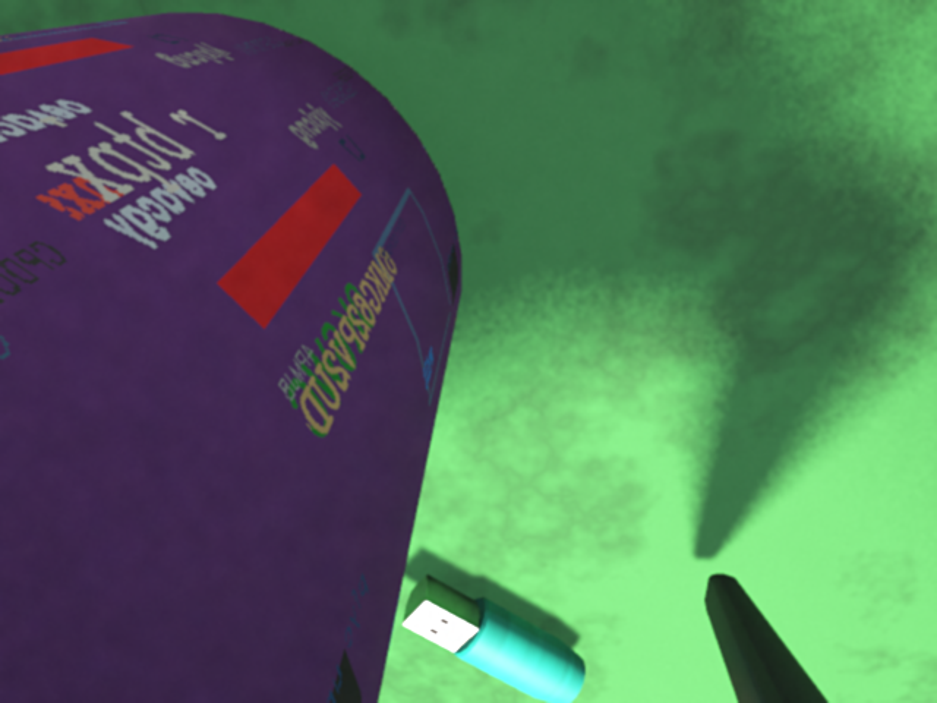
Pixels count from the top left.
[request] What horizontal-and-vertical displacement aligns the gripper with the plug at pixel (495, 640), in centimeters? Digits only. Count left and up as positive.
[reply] (-0.1, -1.3)
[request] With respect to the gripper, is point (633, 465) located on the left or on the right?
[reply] right
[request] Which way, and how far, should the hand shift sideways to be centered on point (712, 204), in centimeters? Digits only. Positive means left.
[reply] -3.0
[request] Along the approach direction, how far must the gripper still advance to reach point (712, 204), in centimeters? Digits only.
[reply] 0.8
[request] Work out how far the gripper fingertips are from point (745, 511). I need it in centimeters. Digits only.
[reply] 4.7
